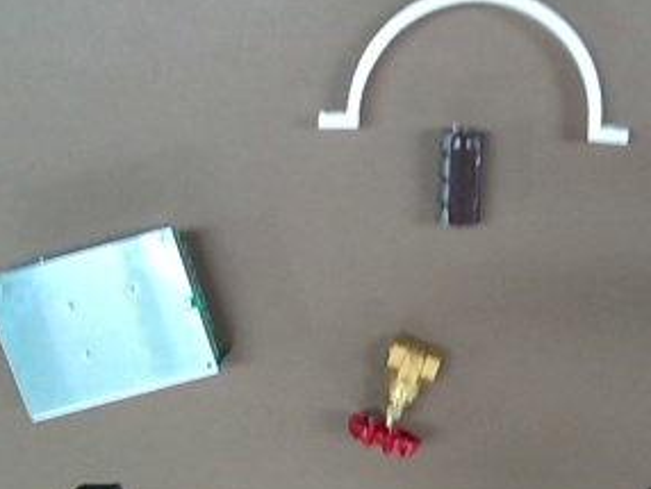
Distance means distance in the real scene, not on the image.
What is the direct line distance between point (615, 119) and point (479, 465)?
About 10.3 inches
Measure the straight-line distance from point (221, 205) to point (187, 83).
About 3.3 inches
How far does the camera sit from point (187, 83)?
About 23.1 inches
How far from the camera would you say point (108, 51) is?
About 23.1 inches
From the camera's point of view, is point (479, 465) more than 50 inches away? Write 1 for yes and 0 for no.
0
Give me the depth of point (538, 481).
About 24.5 inches
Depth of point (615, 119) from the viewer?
About 22.1 inches
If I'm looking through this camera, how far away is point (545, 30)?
About 21.8 inches
